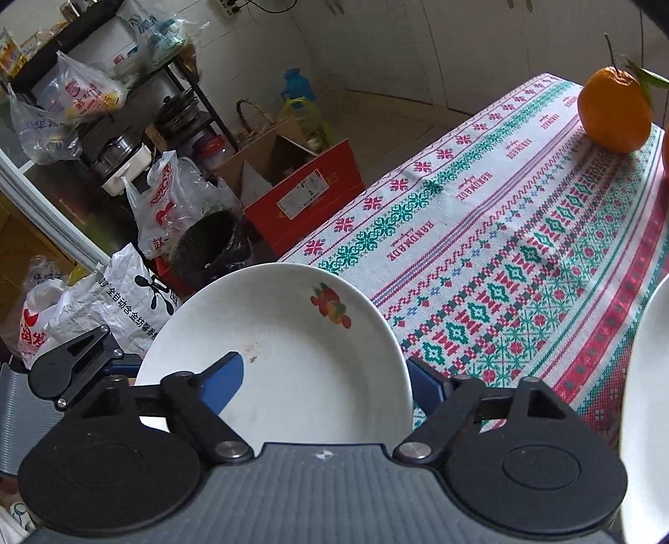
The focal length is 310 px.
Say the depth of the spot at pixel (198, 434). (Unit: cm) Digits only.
6.0

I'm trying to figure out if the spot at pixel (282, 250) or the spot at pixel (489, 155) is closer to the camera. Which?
spot at pixel (489, 155)

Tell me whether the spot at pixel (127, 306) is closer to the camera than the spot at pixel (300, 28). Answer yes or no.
yes

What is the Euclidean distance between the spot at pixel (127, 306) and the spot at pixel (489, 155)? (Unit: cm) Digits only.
76.6

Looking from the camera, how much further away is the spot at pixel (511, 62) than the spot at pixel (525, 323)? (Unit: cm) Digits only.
50.3

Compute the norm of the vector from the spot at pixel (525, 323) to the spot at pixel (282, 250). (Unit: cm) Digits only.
72.0

